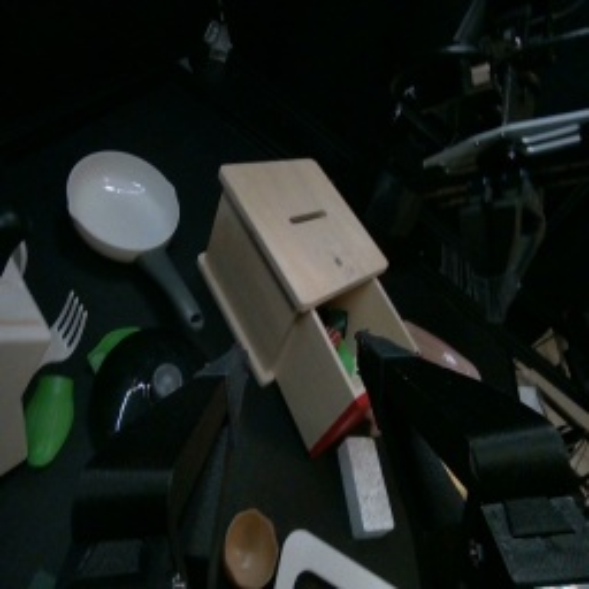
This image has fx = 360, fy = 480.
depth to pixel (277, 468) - 31.0 centimeters
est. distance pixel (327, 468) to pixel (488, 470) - 27.5 centimeters
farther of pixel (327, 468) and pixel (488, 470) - Pixel (327, 468)
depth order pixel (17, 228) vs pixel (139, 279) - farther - Pixel (139, 279)
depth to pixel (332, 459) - 33.6 centimeters
